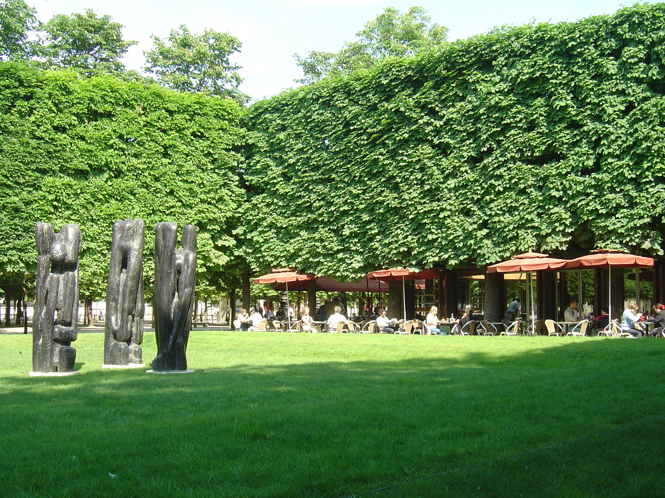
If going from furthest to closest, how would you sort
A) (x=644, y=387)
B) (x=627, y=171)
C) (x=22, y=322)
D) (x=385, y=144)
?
(x=22, y=322)
(x=385, y=144)
(x=627, y=171)
(x=644, y=387)

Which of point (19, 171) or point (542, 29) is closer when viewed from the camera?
point (542, 29)

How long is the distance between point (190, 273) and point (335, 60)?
28.6 metres

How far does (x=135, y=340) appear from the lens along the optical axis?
12515 mm

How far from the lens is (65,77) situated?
26069 millimetres

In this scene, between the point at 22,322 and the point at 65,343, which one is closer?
the point at 65,343

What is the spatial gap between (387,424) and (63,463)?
2692mm

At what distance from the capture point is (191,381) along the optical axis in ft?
32.5

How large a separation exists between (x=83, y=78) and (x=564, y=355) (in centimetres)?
2532

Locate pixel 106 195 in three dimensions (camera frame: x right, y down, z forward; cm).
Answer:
(-874, -206, 2617)

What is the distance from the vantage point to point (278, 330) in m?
24.7

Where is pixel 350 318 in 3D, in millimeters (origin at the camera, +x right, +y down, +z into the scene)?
(810, 3075, 29776)

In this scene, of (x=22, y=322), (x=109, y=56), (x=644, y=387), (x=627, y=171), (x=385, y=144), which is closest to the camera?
(x=644, y=387)

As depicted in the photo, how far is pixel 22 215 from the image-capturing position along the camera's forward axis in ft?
80.6

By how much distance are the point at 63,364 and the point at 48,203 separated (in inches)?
611

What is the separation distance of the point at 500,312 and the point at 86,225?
50.9ft

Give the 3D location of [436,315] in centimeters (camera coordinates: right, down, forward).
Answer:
(405, 258, 2614)

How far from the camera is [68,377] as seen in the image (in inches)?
416

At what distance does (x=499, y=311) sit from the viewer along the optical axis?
23266 millimetres

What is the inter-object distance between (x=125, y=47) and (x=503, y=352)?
2712cm

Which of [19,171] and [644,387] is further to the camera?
[19,171]

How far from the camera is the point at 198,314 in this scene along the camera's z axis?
61.5m

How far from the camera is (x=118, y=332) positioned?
39.6ft
